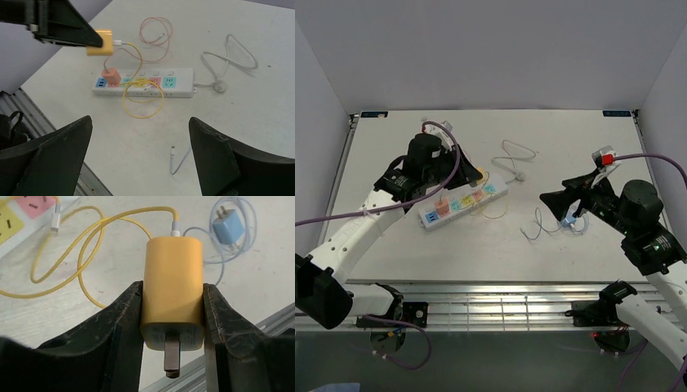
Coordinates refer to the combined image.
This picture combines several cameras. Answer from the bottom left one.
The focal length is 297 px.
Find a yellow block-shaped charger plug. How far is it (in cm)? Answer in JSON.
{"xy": [173, 288], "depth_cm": 12.5}
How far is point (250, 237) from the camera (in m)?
0.546
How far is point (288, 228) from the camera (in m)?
0.628
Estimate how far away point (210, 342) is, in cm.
9.3
